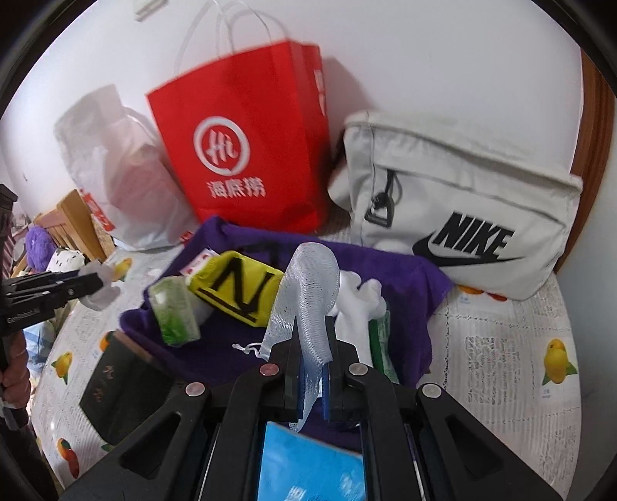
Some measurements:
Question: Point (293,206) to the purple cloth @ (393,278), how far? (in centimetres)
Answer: ~16.0cm

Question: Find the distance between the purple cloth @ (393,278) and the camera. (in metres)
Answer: ~0.260m

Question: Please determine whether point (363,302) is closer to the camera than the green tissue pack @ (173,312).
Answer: Yep

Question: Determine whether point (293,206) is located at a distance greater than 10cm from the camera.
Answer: Yep

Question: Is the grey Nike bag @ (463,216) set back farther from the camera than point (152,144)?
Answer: Nope

